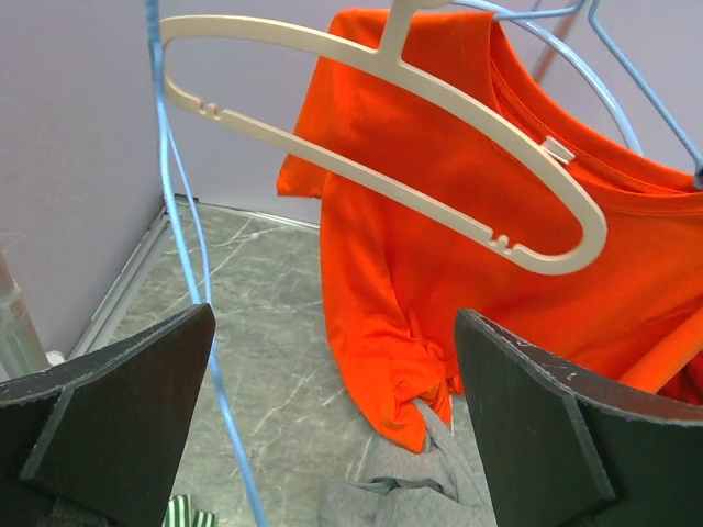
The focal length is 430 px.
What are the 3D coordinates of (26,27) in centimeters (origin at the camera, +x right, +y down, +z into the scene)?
(-29.2, -21.5, 38.5)

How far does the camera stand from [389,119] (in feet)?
1.244

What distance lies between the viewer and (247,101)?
2.222 ft

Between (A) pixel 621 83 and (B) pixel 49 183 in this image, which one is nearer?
(B) pixel 49 183

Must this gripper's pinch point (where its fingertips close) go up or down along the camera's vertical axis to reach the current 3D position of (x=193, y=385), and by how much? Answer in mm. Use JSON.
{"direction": "down", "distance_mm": 19}

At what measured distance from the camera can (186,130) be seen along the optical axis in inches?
28.54

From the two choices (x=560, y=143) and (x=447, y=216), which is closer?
(x=560, y=143)

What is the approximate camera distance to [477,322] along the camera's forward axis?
0.417ft

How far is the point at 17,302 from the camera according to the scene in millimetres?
218

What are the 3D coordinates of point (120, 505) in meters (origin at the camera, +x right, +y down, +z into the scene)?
(-0.049, 0.051, 0.091)

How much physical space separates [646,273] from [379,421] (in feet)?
1.150

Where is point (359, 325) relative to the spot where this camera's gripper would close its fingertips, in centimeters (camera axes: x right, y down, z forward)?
(1.9, 6.2, 43.1)

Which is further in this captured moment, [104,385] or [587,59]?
[587,59]

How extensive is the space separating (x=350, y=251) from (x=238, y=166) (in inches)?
14.02

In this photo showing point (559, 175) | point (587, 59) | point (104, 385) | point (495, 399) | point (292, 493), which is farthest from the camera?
point (587, 59)

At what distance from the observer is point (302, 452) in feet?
1.812

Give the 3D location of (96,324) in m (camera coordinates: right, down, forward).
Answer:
(-0.367, 0.084, 0.616)

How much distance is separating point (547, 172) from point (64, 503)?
317mm

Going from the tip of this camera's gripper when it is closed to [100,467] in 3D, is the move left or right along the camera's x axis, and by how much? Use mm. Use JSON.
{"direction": "left", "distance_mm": 43}

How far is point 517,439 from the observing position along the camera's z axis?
93mm

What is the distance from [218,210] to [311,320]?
29.3cm

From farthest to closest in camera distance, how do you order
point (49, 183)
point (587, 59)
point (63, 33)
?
point (587, 59) > point (49, 183) > point (63, 33)

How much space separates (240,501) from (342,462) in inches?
5.25

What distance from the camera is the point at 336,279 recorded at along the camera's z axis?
1.807ft

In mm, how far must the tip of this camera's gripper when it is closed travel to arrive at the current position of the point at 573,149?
269

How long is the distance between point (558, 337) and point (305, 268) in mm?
446

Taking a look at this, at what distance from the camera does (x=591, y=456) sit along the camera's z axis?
6.5cm
